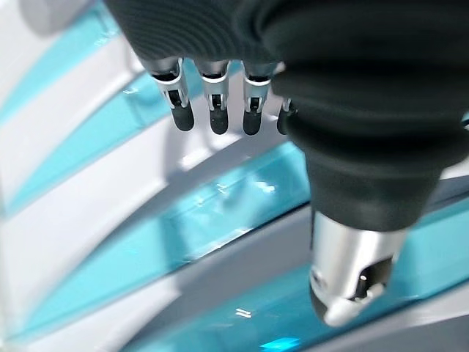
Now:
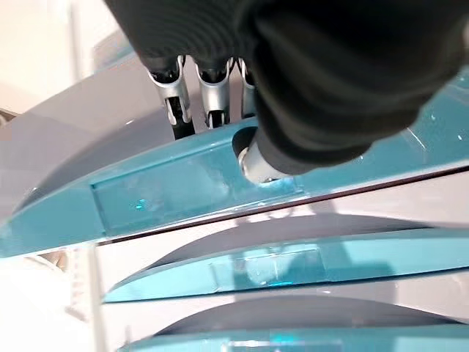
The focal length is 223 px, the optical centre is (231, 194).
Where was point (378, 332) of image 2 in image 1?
out of view
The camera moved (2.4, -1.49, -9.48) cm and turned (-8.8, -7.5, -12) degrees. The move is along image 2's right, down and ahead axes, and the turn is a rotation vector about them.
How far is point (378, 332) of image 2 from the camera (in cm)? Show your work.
Same point in image 1: out of view, so can't triangulate
Depth by eye ≈ 15.4 cm
